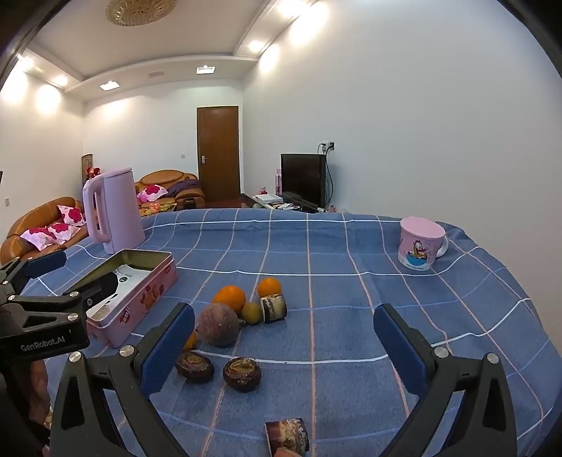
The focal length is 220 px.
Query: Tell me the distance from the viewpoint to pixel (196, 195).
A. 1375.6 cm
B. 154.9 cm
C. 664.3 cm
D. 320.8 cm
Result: D.
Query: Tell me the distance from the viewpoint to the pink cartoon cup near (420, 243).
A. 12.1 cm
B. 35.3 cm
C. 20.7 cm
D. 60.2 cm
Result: B.
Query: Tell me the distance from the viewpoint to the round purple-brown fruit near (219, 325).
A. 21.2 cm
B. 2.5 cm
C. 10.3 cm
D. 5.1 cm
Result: A.
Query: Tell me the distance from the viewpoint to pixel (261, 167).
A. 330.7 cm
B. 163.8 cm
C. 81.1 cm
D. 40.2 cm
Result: A.
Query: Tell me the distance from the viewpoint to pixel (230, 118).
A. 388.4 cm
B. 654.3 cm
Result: A.
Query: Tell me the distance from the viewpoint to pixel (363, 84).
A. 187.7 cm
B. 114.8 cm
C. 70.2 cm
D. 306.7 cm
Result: B.
